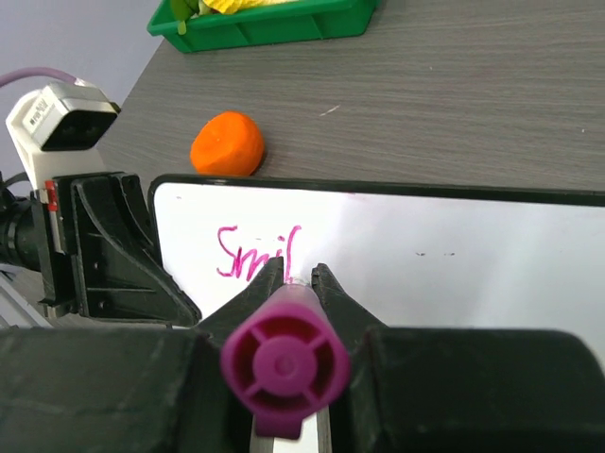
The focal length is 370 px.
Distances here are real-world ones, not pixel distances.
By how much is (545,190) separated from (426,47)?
11.67 inches

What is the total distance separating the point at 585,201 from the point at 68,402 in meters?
0.164

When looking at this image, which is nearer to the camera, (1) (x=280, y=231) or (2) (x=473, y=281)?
(2) (x=473, y=281)

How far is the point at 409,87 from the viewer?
0.373 meters

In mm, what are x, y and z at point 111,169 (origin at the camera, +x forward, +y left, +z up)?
(571, 299, 88)

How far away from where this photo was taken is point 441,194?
16.0cm

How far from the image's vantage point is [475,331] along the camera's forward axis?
1.36 inches

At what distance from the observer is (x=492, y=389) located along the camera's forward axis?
3.1 centimetres

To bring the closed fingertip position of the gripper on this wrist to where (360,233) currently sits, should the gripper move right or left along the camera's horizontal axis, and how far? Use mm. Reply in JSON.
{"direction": "right", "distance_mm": 31}

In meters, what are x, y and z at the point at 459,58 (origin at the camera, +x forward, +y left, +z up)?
(0.359, -0.153, 0.164)

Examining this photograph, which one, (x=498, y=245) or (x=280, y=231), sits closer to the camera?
(x=498, y=245)

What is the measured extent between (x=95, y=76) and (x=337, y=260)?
639 mm

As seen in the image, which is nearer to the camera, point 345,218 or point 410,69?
point 345,218

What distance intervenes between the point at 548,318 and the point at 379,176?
0.218 meters

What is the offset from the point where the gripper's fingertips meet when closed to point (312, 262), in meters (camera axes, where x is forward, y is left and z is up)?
(0.051, -0.007, -0.002)

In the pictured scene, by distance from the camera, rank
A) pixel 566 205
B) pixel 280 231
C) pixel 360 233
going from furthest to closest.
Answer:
1. pixel 280 231
2. pixel 360 233
3. pixel 566 205

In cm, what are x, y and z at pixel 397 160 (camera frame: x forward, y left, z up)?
(34.6, -8.8, 6.1)

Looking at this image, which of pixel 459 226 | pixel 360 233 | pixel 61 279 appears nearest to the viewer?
pixel 459 226

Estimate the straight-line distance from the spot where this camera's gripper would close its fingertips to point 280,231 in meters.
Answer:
0.059

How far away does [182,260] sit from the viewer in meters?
0.248

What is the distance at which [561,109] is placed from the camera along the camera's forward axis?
0.971 ft

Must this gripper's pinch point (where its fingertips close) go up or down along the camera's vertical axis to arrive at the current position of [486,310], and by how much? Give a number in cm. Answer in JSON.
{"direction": "down", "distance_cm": 1.9}

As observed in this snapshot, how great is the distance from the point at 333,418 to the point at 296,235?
0.462 ft

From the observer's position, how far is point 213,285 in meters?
0.240

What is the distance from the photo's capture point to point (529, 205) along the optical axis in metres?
0.144

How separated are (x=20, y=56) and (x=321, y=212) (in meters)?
0.613

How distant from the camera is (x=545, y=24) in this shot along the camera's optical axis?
33.1 centimetres
